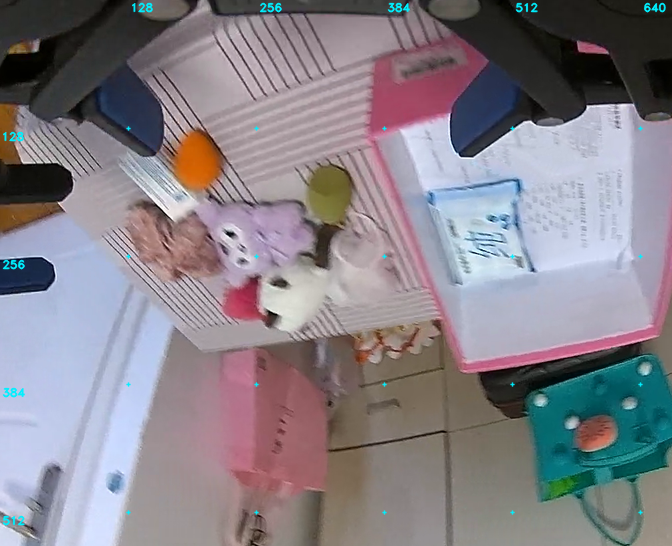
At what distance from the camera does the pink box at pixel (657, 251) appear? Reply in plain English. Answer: It's roughly 371 mm from the lens.
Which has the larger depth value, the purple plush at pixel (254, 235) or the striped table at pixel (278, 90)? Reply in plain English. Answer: It would be the purple plush.
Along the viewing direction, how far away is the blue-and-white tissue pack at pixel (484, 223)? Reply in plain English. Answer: Maybe 441 mm.
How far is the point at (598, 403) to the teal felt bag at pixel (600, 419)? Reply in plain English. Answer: I'd say 55 mm.
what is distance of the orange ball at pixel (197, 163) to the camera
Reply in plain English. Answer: 404 mm.
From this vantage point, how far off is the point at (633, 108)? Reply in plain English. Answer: It's about 339 mm away.
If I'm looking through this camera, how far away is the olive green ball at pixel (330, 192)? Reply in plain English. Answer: That's 418 mm.
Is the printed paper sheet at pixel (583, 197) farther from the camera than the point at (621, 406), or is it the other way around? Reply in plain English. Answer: It would be the point at (621, 406).
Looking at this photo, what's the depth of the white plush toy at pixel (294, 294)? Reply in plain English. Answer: Its depth is about 492 mm.
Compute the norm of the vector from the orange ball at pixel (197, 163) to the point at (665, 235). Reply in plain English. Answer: My estimate is 396 mm.
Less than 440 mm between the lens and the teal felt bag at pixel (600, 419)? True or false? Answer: false
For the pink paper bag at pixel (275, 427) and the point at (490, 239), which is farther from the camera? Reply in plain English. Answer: It would be the pink paper bag at pixel (275, 427).
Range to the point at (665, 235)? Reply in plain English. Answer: Depth: 338 mm.
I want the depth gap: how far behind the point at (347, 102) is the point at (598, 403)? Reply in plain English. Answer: Something like 468 mm.
